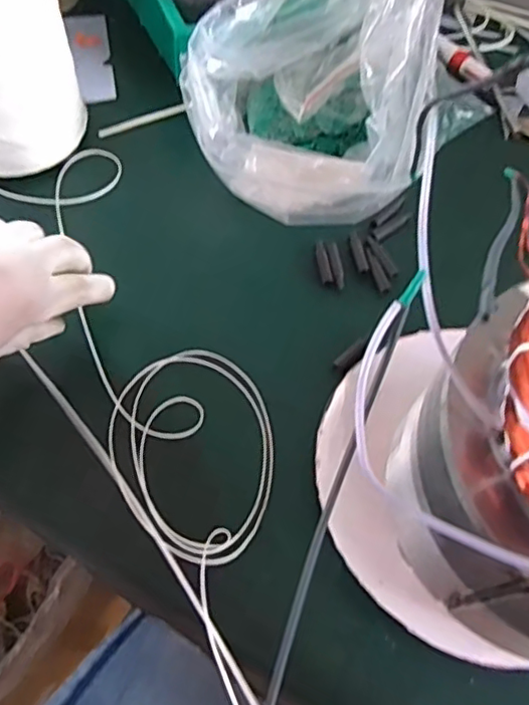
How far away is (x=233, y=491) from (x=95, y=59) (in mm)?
423

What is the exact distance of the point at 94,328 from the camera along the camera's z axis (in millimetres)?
420

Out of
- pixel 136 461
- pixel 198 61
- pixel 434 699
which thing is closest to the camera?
pixel 434 699

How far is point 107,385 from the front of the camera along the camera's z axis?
0.402 m

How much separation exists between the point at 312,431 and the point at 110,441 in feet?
0.427

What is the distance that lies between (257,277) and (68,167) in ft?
0.614

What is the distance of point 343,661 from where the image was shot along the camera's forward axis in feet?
1.114

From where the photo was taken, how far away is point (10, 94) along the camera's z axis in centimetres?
42.0

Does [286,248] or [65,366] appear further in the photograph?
[286,248]

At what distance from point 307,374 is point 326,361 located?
0.016m

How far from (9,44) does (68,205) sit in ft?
0.395

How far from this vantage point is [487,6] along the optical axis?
606 millimetres

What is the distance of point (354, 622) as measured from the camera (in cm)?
34.6

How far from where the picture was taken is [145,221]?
0.477m

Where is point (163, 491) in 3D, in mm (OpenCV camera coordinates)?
(-64, 87, 375)

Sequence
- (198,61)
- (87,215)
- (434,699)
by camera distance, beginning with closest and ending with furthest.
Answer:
(434,699) < (198,61) < (87,215)

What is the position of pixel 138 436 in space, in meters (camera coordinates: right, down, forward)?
(-0.083, 0.055, 0.390)

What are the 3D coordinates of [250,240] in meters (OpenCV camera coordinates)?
(-0.012, -0.087, 0.472)

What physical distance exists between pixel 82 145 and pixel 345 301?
0.841 ft

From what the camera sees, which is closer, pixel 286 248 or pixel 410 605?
pixel 410 605

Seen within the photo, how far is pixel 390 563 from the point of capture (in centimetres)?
34.8

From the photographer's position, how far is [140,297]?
443 mm

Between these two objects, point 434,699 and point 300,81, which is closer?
point 434,699
